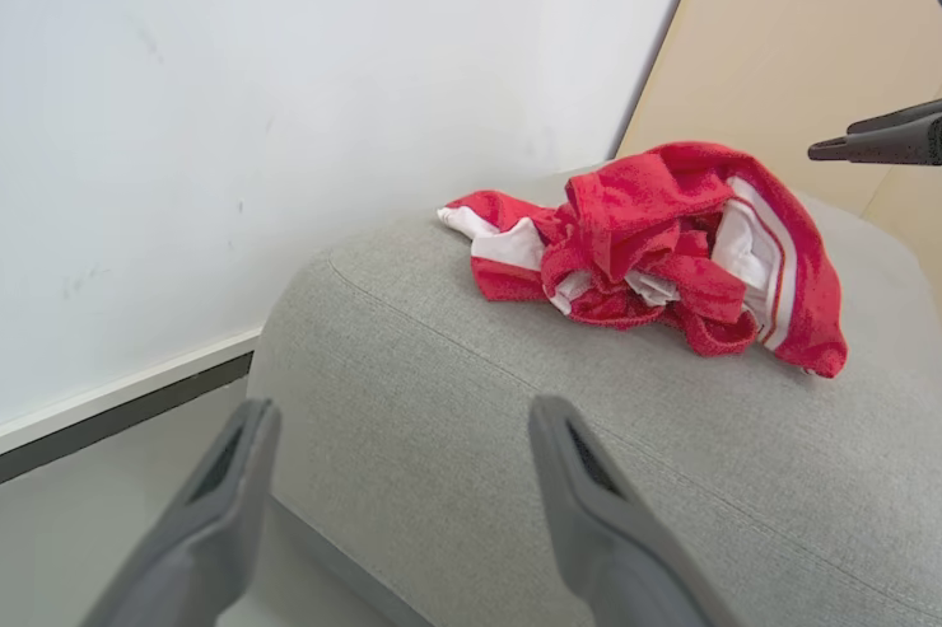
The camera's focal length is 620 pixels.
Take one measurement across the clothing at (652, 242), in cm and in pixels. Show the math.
Real size ≈ 14.2 cm
Edges: (631, 327), (679, 142)
Apparent size = sqrt((679 - 631)^2 + (327 - 142)^2) = 191 px
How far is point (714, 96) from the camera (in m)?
1.429
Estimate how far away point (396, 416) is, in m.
0.456
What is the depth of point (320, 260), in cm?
51.7
